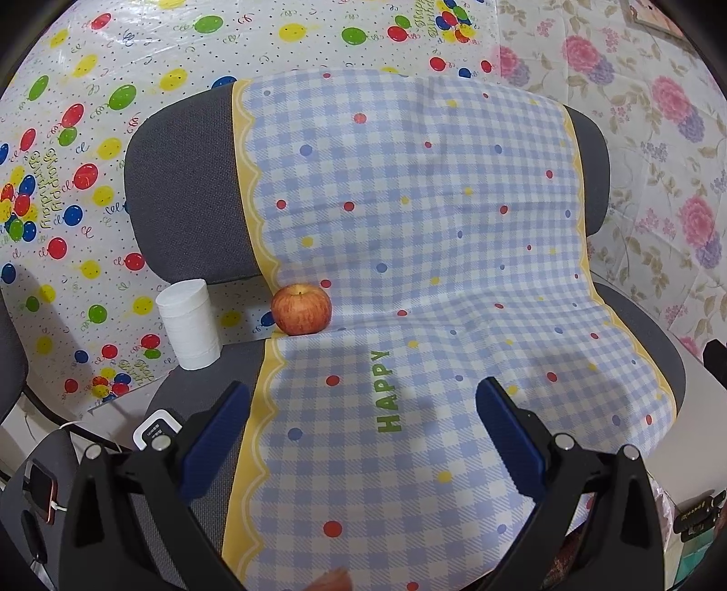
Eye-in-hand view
The camera is separated from the apple @ (301, 309) by 35.0 cm.
Measured point to point, the apple @ (301, 309) and the checked cloth @ (409, 255) are 16.3 cm apart.
Relative to the camera, the surface at (267, 184) sits at a depth of 30.3 cm.
Along the camera's viewing axis, the checked cloth @ (409, 255) is 37.8 cm out.
From the viewpoint of this photo, the white roll @ (189, 330) is 30.1 cm away.
Between the surface at (315, 429) and the surface at (358, 287), the nearer to the camera turns out to be the surface at (315, 429).
The photo places the surface at (413, 194) at a depth of 33.6 cm.
The depth at the surface at (261, 180) is 29.9 cm.
